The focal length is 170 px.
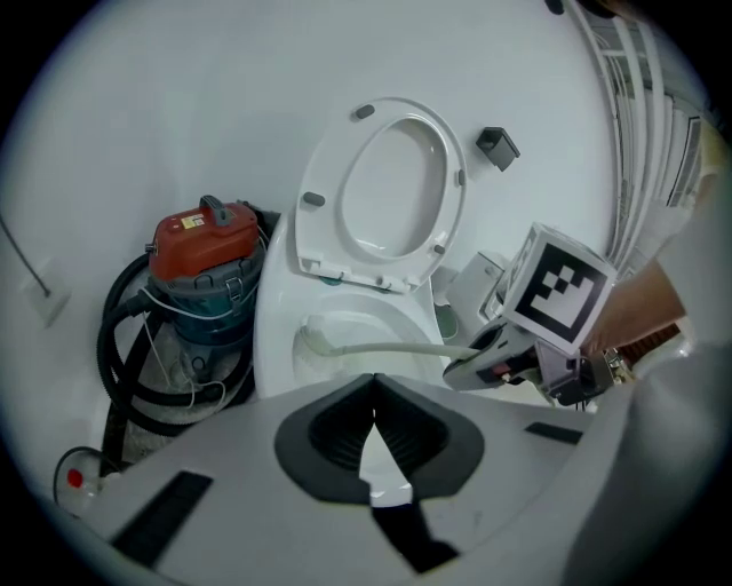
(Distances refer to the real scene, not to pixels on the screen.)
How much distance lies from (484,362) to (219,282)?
19.34 inches

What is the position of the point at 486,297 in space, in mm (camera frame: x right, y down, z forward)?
(537, 29, 703)

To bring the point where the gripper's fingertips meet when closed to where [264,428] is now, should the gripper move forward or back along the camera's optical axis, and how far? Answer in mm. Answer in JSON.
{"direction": "back", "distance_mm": 61}

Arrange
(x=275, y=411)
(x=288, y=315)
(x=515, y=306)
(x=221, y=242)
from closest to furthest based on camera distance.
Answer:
(x=275, y=411) < (x=515, y=306) < (x=288, y=315) < (x=221, y=242)

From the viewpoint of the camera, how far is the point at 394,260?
0.39m

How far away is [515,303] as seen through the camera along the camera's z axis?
0.10 m

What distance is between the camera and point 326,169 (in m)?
0.26

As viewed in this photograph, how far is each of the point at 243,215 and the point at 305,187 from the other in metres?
0.26

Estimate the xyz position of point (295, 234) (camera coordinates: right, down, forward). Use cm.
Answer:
(-13.5, -10.3, 29.2)

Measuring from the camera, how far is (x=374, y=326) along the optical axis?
45.2cm

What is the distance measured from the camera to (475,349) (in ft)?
0.56

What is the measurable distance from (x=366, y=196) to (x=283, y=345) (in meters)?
0.31

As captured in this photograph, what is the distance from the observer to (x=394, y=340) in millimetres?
451

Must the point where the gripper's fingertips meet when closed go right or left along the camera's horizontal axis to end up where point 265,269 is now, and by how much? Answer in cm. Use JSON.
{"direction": "left", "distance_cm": 18.5}

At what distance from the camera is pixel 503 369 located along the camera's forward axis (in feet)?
0.41

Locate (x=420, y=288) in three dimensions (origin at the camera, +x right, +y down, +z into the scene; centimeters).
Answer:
(14.5, -0.5, 48.2)

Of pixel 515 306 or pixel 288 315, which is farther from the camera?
pixel 288 315

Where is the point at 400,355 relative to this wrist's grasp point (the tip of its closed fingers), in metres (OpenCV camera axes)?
(0.074, 0.116, 0.321)

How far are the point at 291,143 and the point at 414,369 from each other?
802mm

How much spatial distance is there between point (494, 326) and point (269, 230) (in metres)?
0.64

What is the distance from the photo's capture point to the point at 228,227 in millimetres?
324

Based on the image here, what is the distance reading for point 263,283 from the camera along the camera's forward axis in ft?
0.85

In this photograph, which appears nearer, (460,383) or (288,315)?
(460,383)

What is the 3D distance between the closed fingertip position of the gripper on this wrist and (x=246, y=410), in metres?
0.08

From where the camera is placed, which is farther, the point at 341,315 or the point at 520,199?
the point at 520,199

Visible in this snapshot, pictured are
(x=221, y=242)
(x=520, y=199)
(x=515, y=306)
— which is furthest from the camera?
(x=520, y=199)

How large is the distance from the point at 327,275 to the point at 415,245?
0.22 meters
